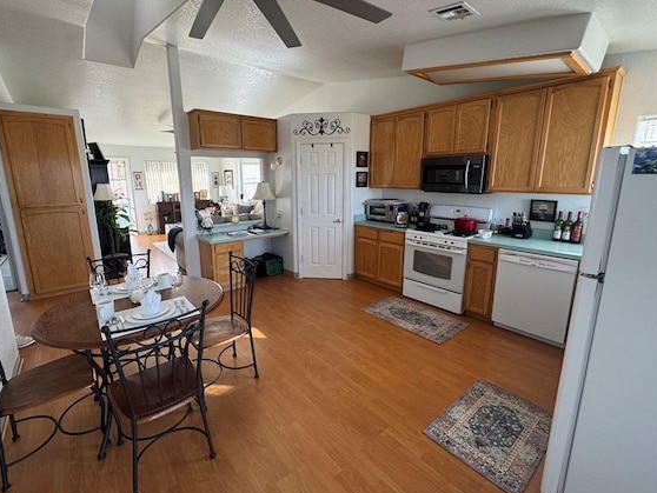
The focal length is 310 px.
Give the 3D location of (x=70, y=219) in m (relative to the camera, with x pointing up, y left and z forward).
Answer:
(0.37, 3.49, 3.94)

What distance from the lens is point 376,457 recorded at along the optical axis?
1.83m

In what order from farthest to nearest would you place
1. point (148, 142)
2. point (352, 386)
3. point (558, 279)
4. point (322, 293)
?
point (148, 142) > point (322, 293) > point (558, 279) > point (352, 386)

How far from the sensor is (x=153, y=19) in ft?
9.14

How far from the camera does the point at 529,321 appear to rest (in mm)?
3067

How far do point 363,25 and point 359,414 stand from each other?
3.13 m

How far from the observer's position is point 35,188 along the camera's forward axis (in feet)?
12.0

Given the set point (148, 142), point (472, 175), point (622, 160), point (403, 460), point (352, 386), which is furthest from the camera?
point (148, 142)

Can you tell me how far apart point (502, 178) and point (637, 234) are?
7.74 ft

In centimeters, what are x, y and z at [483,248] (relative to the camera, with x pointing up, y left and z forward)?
(-2, -160, 329)

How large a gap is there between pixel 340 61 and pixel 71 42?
3086 mm

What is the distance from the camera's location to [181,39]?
126 inches

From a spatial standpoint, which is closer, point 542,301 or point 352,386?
point 352,386

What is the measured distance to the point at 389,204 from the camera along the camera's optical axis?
4345 mm

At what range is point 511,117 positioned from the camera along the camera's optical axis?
3.18 m

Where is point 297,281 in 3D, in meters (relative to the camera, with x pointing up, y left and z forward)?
(-0.52, 0.48, 4.61)

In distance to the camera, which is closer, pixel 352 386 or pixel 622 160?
pixel 622 160

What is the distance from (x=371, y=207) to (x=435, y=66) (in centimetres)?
203

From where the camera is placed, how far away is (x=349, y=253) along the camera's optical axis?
4.62 meters

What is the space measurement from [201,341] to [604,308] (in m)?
1.83

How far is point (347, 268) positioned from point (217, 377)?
2615 mm

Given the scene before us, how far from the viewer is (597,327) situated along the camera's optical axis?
1329 millimetres

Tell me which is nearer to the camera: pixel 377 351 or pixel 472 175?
pixel 377 351
